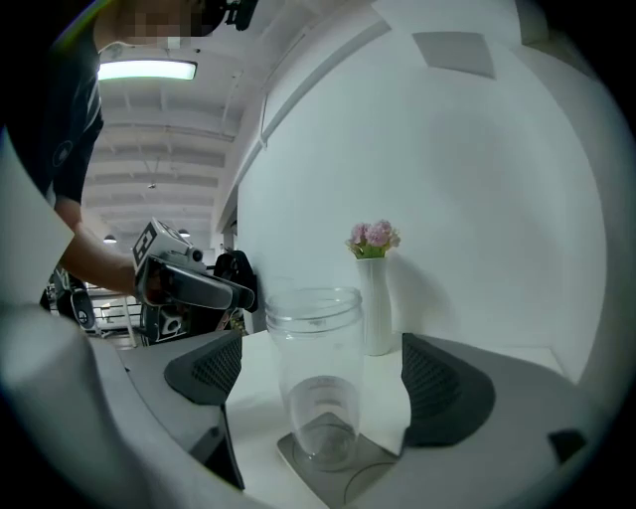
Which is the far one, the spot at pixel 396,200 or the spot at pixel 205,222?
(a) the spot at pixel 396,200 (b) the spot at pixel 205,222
b
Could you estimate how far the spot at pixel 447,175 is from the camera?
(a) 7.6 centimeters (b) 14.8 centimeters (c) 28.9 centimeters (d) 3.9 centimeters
c
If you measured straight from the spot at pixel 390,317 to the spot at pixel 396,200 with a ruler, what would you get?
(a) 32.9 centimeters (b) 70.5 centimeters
a
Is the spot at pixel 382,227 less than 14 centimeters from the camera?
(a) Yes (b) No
b
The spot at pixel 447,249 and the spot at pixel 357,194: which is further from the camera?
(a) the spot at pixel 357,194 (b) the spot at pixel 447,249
a
